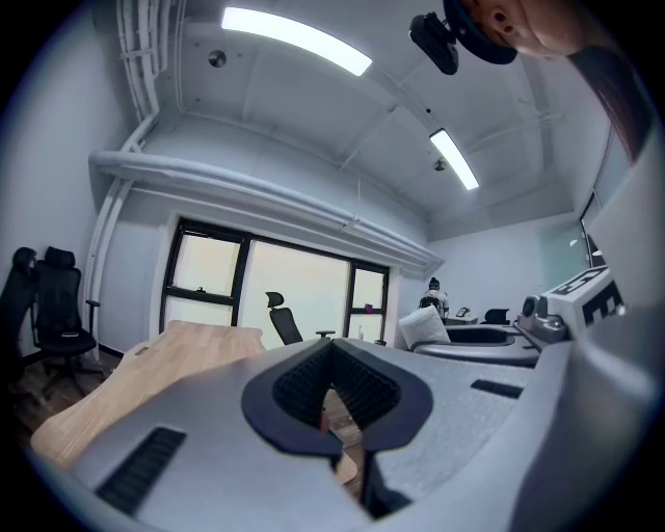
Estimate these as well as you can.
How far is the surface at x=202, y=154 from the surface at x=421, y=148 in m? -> Roughly 3.07 m.
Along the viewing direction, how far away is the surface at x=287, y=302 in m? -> Roughly 2.19 m.
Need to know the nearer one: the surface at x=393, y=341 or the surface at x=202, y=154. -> The surface at x=202, y=154.
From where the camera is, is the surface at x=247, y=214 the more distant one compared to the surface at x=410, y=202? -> Nope.
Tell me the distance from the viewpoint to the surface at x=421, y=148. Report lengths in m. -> Roughly 1.92 m.
